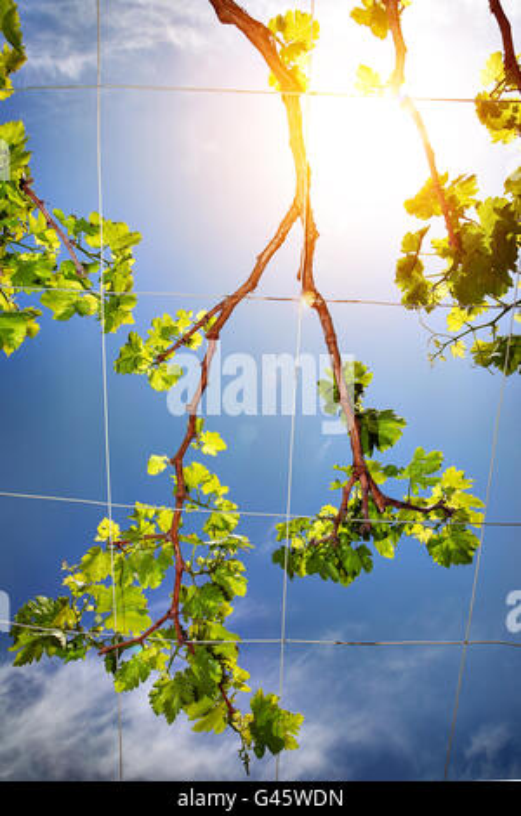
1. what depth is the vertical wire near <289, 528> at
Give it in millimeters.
about 1191 mm
